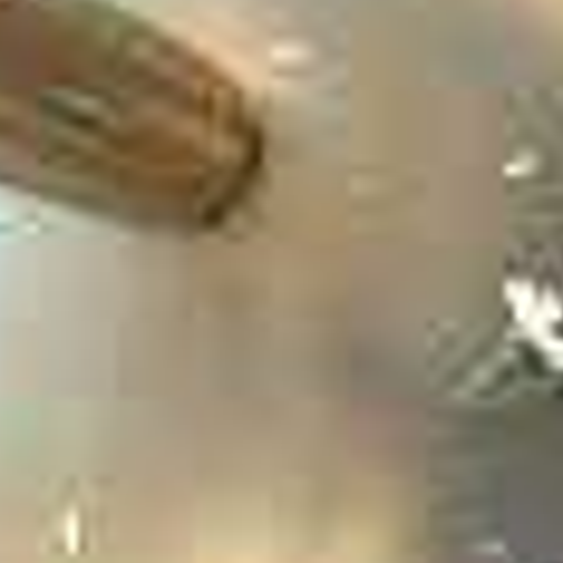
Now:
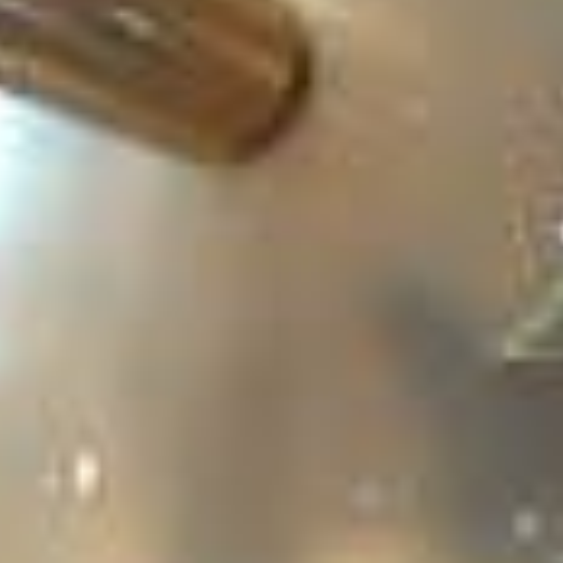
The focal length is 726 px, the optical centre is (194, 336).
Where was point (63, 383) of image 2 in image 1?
[41, 448]
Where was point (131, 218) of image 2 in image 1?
[94, 289]
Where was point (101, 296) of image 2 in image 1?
[71, 361]
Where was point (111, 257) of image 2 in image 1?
[78, 324]
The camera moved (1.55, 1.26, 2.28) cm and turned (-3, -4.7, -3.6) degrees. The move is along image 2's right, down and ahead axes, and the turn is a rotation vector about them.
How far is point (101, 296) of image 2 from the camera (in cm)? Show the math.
In image 1: (71, 361)
Lens distortion: small
Corrected for the turn = (71, 361) rotated by (3, 4.7, 3.6) degrees = (131, 317)
Disparity in x = 131 - 101 = 30 px
Pixels from centre = 131 - 194 = -63 px
Depth = (focal length · move right - pixels from centre · move ahead) / disparity = (726 · 1.55 - (-63) · 2.28) / 30 = (1125.3 - (-143.64)) / 30 = 1268.94 / 30 = 42.3 cm
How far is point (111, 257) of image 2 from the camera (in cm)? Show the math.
In image 1: (78, 324)
Lens distortion: small
Corrected for the turn = (78, 324) rotated by (3, 4.7, 3.6) degrees = (140, 281)
Disparity in x = 140 - 111 = 29 px
Pixels from centre = 140 - 194 = -54 px
Depth = (focal length · move right - pixels from centre · move ahead) / disparity = (726 · 1.55 - (-54) · 2.28) / 29 = (1125.3 - (-123.12)) / 29 = 1248.42 / 29 = 43.0 cm
